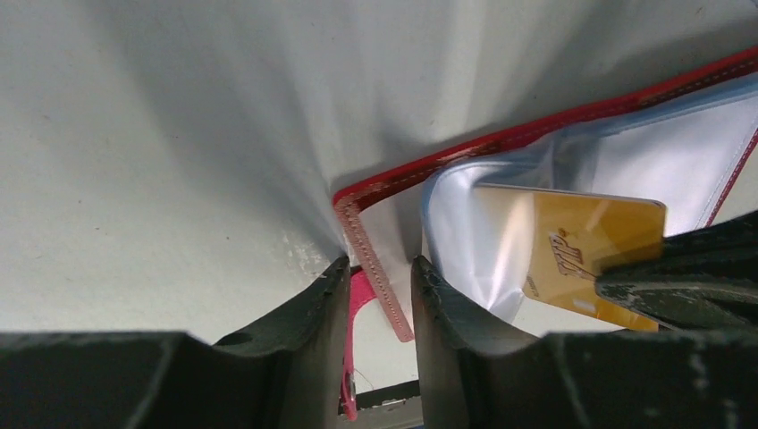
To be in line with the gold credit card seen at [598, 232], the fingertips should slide 2.8 inches to the right.
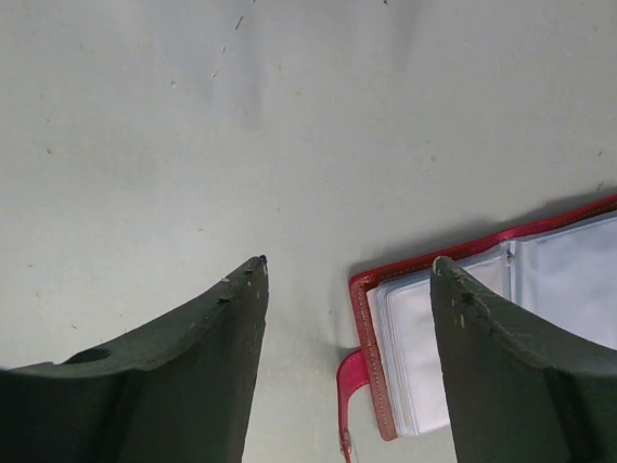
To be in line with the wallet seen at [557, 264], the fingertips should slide 4.1 inches to the right.
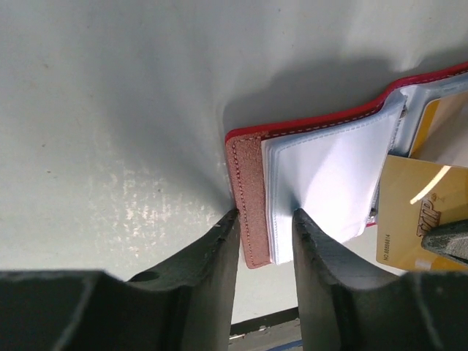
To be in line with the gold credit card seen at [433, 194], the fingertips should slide 3.3 inches to the right.
